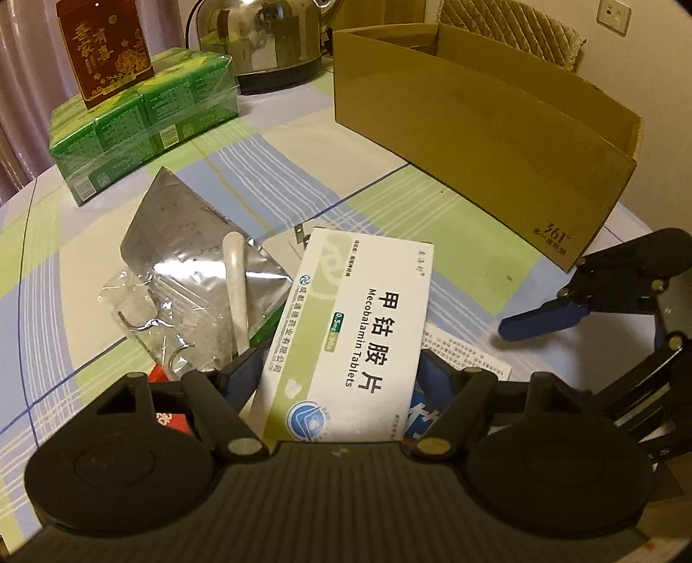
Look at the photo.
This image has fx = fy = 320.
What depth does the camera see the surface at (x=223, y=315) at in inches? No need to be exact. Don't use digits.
seven inches
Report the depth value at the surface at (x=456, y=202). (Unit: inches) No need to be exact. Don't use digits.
twelve inches
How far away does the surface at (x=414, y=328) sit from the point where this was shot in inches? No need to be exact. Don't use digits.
six inches
